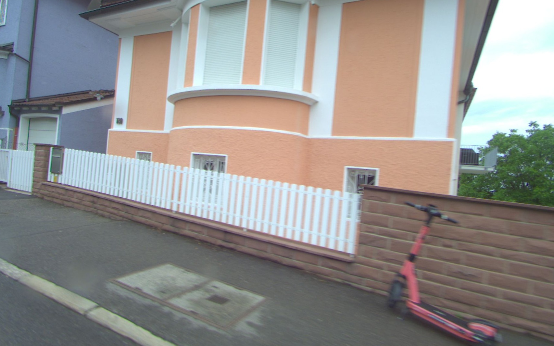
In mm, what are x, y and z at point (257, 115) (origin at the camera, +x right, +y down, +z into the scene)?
(-398, -1123, 6449)

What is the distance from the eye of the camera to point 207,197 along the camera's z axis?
18.2 ft

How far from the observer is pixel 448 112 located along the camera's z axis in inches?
225

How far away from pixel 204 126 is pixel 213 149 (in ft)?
1.75

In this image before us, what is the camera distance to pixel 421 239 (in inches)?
140

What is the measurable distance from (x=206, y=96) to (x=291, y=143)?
6.85ft

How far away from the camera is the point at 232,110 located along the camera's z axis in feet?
21.6

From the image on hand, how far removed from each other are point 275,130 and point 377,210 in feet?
9.40

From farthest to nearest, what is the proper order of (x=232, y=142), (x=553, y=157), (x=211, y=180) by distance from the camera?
1. (x=553, y=157)
2. (x=232, y=142)
3. (x=211, y=180)

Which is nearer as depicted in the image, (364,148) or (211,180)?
(211,180)

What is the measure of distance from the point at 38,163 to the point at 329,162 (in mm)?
6965

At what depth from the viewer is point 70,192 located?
707cm

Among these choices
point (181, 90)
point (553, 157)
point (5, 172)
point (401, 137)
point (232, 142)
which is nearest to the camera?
point (401, 137)

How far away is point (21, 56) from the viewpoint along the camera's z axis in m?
12.3

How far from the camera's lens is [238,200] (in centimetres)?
528

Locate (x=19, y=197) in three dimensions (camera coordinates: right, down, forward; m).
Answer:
(-6.09, 0.55, 7.46)

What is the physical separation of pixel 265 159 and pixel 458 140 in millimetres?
3439

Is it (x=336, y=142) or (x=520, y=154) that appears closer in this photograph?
(x=336, y=142)

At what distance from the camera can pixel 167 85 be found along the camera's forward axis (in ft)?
28.5

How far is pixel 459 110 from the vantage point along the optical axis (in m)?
5.57

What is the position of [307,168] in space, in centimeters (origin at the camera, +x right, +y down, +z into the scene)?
(63, -8, 678)

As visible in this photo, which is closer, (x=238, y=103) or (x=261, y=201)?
(x=261, y=201)

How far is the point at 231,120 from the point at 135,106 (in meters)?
4.21
